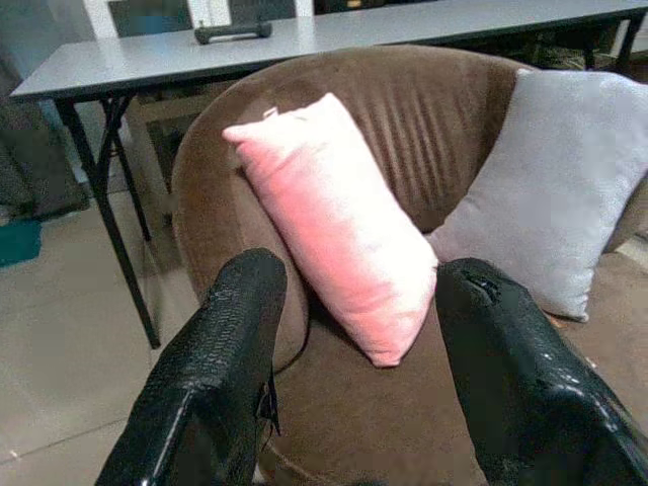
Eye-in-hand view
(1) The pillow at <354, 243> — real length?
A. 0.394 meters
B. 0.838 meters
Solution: A
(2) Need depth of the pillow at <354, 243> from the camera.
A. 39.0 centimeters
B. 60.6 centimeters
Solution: B
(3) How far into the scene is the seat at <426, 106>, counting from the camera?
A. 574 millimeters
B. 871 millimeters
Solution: B
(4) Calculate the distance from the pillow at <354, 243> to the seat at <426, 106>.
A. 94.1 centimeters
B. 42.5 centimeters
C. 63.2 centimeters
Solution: B
